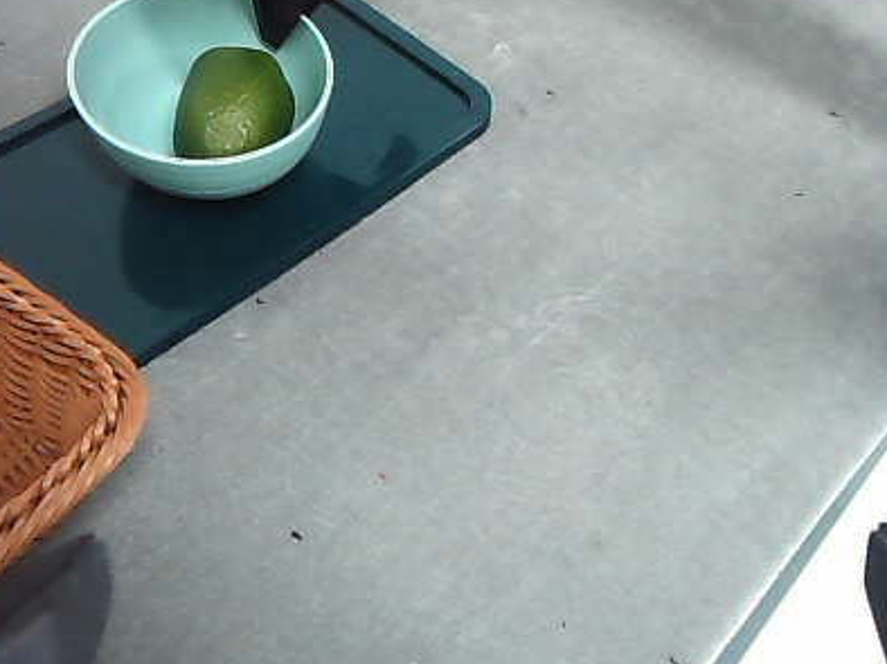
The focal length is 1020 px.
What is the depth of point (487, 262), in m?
0.509
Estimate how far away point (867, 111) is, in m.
0.600
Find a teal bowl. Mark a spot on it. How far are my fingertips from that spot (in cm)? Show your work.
Where the fingertips would meet: pixel (500, 557), depth ~ 12.3 cm
Teal bowl: pixel (131, 52), depth ~ 50.9 cm
Ahead = object depth - fingertip depth = 50.9 - 12.3 = 38.6 cm
Right of the fingertips ~ -18.0 cm
Down from the fingertips ~ -15.8 cm
Total distance = sqrt(ahead**2 + right**2 + down**2) = sqrt(38.6**2 + (-18.0)**2 + (-15.8)**2) = 45.4 cm
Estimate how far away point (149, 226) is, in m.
0.503
